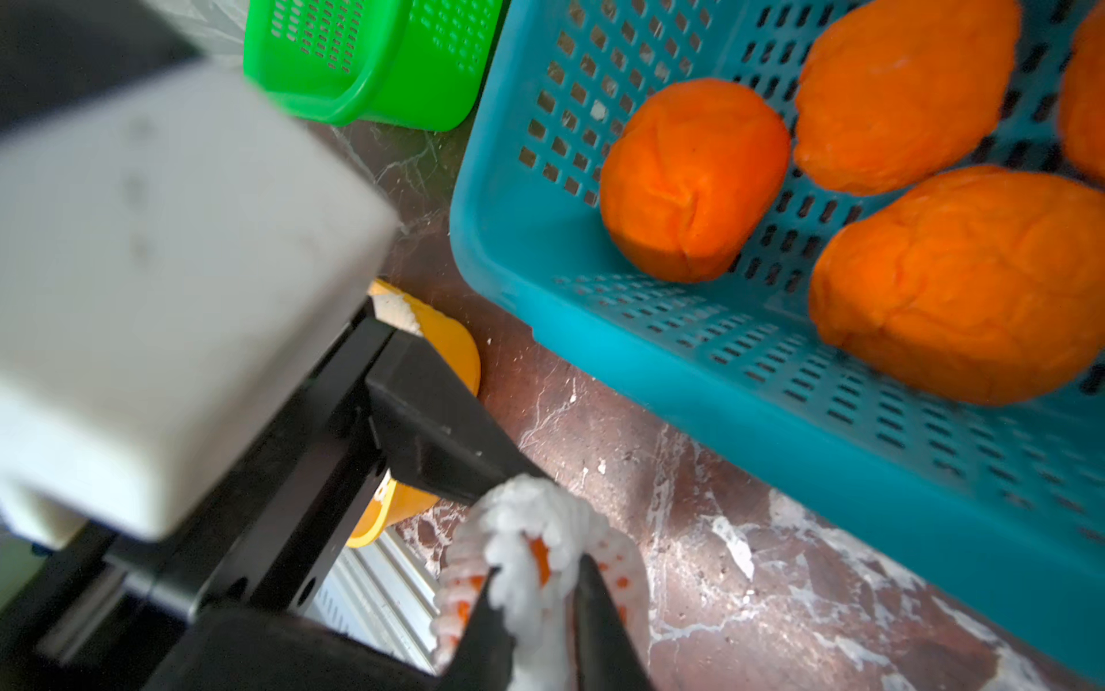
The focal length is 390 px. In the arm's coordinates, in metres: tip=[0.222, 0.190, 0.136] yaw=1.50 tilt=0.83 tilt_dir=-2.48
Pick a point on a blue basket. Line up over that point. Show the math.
Blue basket: pixel (972, 490)
Spot straight below the gripper: (690, 479)
Gap right in the image ≈ 0.082 m
Gap up in the image ≈ 0.023 m (as if seen from straight overhead; perspective puts the point's pixel below the landing spot)
Image right, in the arm's axes = (cos(yaw), sin(yaw)) = (cos(1.50), sin(1.50)) = (0.071, 0.997)
Image up, in the arm's axes = (-sin(yaw), cos(yaw)) = (-0.997, 0.071)
Move = gap right * image right + gap up * image up = 0.082 * (0.071, 0.997) + 0.023 * (-0.997, 0.071) = (-0.017, 0.083) m
Target = tip + move = (0.222, 0.190) + (-0.017, 0.083) = (0.205, 0.273) m
Length of the move = sqrt((-0.017)^2 + 0.083^2) = 0.085 m
Lined up to begin with (within 0.02 m)? 0.085 >= 0.02, so no
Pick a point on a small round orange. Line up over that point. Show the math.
Small round orange: pixel (907, 70)
Spot straight below the gripper: (690, 479)
Gap right in the image ≈ 0.083 m
Gap up in the image ≈ 0.128 m
Image right, in the arm's axes = (cos(yaw), sin(yaw)) = (cos(1.50), sin(1.50)) = (0.071, 0.997)
Image up, in the arm's axes = (-sin(yaw), cos(yaw)) = (-0.997, 0.071)
Move = gap right * image right + gap up * image up = 0.083 * (0.071, 0.997) + 0.128 * (-0.997, 0.071) = (-0.122, 0.092) m
Target = tip + move = (0.222, 0.190) + (-0.122, 0.092) = (0.100, 0.282) m
Length of the move = sqrt((-0.122)^2 + 0.092^2) = 0.153 m
Lined up to begin with (within 0.02 m)? 0.153 >= 0.02, so no
